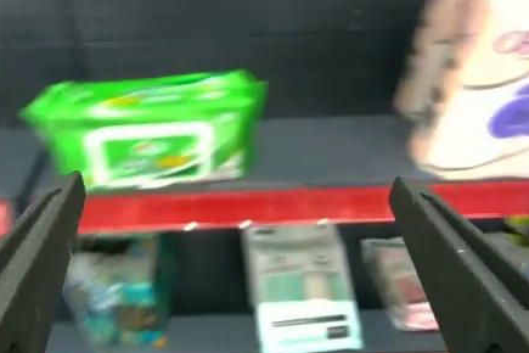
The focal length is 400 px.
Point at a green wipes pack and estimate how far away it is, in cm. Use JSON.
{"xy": [145, 125], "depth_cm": 37.2}
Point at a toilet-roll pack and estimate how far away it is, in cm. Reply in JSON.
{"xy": [502, 90], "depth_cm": 36.1}
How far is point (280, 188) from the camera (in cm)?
43.4
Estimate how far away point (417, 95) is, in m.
0.51
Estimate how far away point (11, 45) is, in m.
0.60
